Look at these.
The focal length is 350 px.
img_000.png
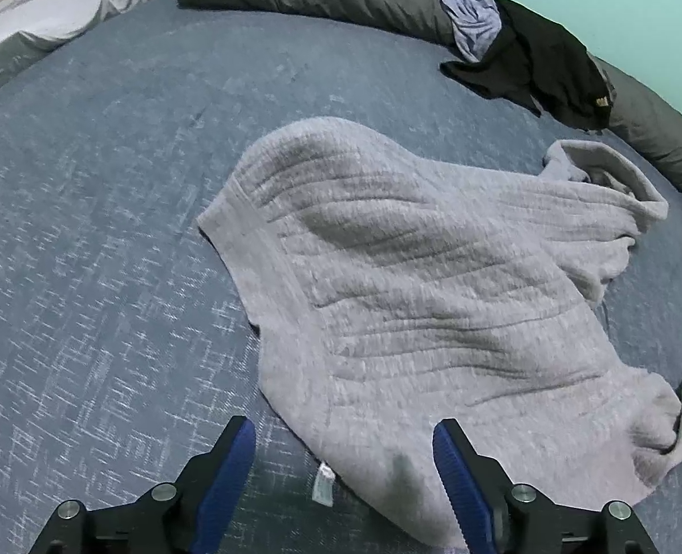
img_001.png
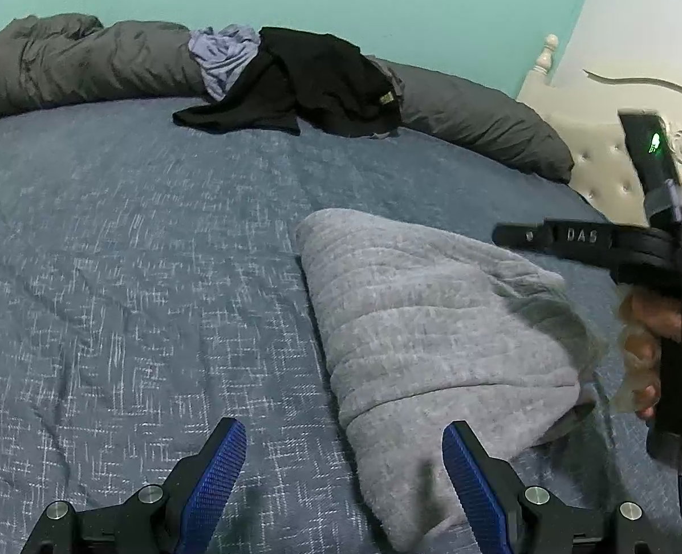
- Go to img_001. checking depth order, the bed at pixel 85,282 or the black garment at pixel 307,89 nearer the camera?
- the bed
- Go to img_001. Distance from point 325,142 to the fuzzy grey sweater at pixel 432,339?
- ~20.9 in
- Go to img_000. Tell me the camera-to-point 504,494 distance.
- ~2.7 in
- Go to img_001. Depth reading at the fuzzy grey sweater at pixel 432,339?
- ~7.1 in
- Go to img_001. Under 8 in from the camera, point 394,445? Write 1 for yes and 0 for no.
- 1
